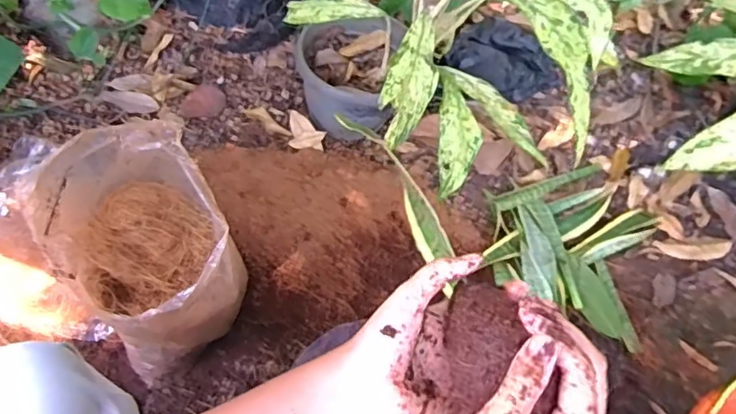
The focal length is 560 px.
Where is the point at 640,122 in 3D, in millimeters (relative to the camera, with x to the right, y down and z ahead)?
(540, -175, 1266)

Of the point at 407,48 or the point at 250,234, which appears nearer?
the point at 407,48

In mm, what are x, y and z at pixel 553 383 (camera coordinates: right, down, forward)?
(99, 97, 337)

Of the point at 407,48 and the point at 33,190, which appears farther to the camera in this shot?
the point at 407,48

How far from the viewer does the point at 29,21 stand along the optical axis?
1070 mm

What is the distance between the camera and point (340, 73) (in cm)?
109.5

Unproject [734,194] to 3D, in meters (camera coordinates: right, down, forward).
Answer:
(0.674, -0.026, 1.210)

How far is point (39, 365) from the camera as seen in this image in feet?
1.261

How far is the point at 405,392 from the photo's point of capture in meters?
0.360

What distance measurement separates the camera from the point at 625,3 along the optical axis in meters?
1.353

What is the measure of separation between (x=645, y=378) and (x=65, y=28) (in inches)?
48.45

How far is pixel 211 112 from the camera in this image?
3.730 ft

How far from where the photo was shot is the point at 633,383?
983 millimetres

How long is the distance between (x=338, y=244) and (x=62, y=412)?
0.624 meters

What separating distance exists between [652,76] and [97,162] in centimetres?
112.8

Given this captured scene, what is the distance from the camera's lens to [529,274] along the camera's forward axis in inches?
41.16

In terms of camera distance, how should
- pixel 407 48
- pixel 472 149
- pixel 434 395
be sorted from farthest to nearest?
pixel 472 149
pixel 407 48
pixel 434 395

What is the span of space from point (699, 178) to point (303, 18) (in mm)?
821

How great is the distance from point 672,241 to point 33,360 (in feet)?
3.686

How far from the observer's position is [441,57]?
3.833ft

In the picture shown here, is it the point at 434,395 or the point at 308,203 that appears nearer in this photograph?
the point at 434,395

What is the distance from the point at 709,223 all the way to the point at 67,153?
114.5cm

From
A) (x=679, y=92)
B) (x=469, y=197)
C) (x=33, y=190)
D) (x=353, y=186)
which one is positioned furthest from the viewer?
(x=679, y=92)
